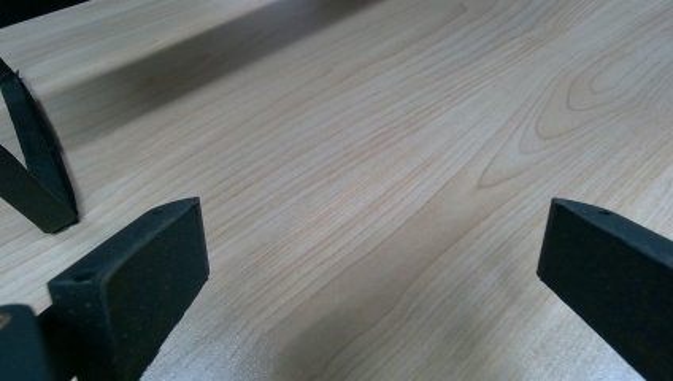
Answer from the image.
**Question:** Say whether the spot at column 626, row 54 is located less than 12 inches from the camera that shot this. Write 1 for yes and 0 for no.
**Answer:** 1

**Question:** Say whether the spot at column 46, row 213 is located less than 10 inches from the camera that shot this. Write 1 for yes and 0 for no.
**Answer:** 1

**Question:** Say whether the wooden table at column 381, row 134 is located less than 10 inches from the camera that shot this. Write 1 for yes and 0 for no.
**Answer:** 1

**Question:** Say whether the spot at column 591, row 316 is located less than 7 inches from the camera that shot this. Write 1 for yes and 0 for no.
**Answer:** 1

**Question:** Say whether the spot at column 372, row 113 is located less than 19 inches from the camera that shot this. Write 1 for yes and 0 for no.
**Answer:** 1

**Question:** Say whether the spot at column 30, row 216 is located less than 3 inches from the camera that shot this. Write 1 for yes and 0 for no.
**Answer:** 0

